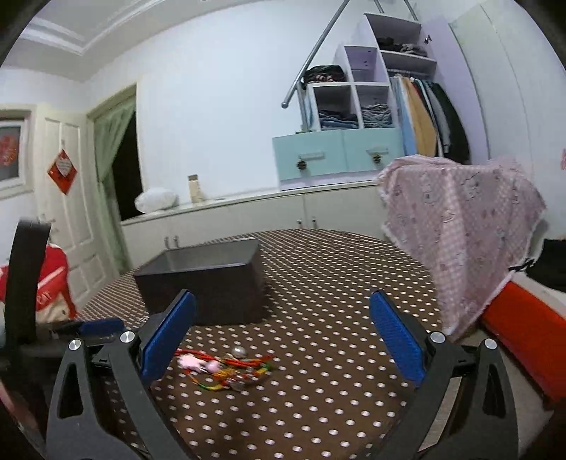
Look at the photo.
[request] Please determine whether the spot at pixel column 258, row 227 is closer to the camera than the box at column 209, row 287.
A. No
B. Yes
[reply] A
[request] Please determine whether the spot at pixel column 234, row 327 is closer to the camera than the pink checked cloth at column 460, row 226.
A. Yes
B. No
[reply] A
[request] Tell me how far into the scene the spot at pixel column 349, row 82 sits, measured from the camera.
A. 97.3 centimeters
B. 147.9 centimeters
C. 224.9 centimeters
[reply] A
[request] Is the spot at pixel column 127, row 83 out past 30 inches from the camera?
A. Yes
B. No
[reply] A
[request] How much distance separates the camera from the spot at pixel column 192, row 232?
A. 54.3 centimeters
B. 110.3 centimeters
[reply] B
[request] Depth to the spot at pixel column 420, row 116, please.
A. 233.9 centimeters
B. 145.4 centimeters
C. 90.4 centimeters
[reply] C
